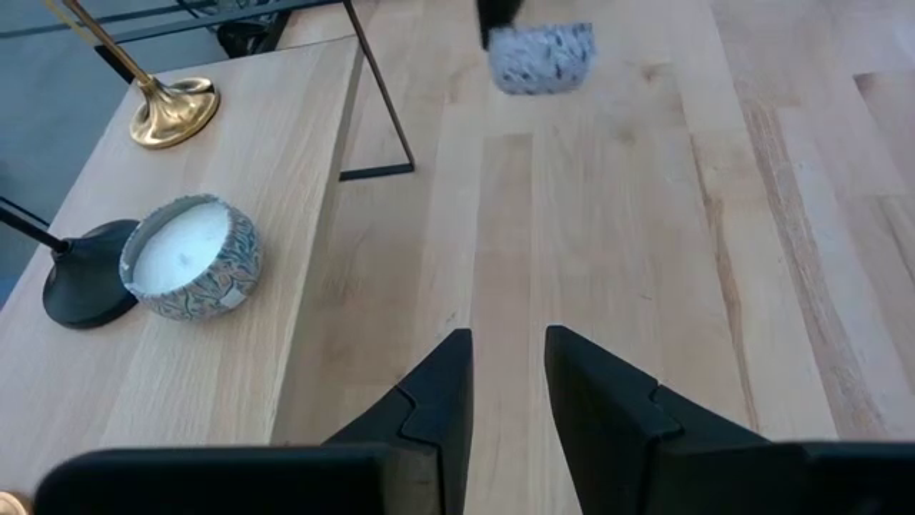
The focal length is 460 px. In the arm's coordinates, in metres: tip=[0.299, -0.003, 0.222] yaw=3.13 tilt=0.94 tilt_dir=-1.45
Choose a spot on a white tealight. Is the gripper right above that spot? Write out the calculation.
White tealight: at (182, 248)
Going straight down, the gripper lands at: (540, 482)
Offset right in the picture ≈ -0.156 m
Offset up in the picture ≈ 0.082 m
Picture right, in the arm's axes = (cos(yaw), sin(yaw)) = (cos(3.13), sin(3.13)) = (-1.000, 0.012)
Picture up, in the arm's axes = (-sin(yaw), cos(yaw)) = (-0.012, -1.000)
Move = offset right * picture right + offset up * picture up = -0.156 * (-1.000, 0.012) + 0.082 * (-0.012, -1.000) = (0.155, -0.084) m
Target = tip + move = (0.299, -0.003) + (0.155, -0.084) = (0.454, -0.087) m
Distance to move = sqrt(0.155^2 + (-0.084)^2) = 0.176 m
Lined up (within 0.02 m)? 0.176 >= 0.02, so no
